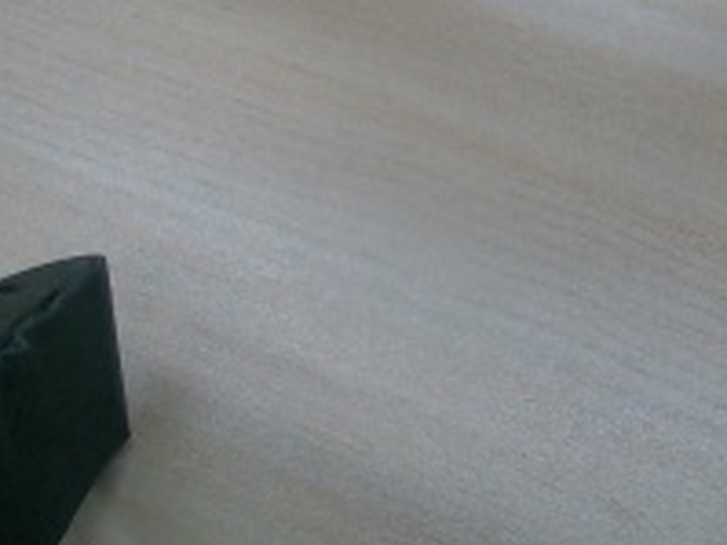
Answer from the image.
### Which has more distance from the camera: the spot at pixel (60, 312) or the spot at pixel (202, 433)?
The spot at pixel (202, 433) is further.

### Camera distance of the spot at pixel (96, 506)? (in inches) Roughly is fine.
4 inches, roughly.

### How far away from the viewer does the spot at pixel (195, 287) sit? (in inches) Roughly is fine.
Looks like 4 inches.

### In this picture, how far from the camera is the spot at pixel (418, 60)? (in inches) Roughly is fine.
About 5 inches.

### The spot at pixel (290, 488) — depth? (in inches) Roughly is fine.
4 inches from the camera.

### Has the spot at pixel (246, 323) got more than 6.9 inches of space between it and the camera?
no

